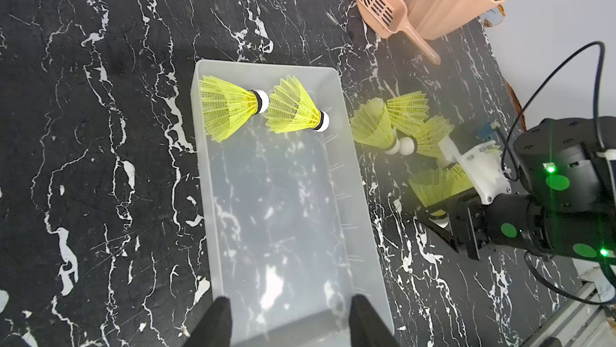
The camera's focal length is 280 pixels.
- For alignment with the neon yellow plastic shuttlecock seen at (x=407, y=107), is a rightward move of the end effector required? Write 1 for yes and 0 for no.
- 1
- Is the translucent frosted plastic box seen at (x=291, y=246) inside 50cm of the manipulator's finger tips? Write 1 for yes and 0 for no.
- 1
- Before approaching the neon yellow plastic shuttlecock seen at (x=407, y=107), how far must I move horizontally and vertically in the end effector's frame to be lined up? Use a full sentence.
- The alignment correction needed for the neon yellow plastic shuttlecock seen at (x=407, y=107) in the gripper's own frame is 168mm right and 40mm down.
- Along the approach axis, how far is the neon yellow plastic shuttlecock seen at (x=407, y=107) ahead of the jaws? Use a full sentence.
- The neon yellow plastic shuttlecock seen at (x=407, y=107) lies ahead of the gripper tips, along the gripper axis, by 326mm.
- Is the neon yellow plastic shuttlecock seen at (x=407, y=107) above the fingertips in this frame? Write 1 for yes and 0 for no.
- 1.
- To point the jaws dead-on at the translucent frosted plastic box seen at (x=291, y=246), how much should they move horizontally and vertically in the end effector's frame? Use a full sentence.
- Aligning the claw with the translucent frosted plastic box seen at (x=291, y=246) in the gripper's frame takes 1mm left and 148mm down.
